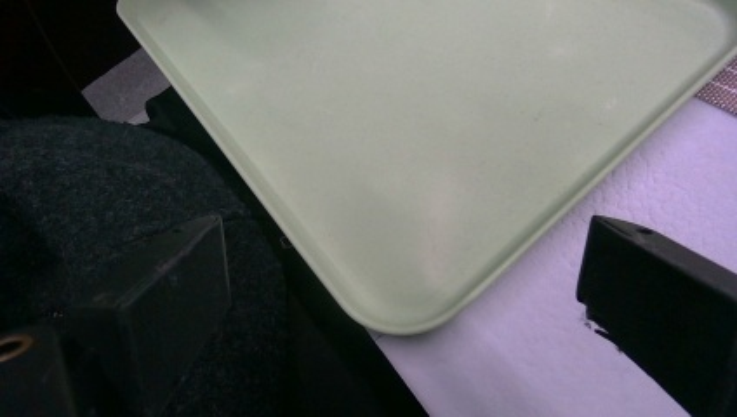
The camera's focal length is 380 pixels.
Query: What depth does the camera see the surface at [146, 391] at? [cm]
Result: 6.0
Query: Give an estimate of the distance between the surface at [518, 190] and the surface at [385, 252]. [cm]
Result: 7.2
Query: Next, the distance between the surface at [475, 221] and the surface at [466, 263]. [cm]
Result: 2.1
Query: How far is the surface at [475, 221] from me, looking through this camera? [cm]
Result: 18.0
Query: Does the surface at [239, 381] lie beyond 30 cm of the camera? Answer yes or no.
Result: No
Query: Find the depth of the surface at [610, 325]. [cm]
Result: 8.5
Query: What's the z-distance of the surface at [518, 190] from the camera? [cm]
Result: 18.2
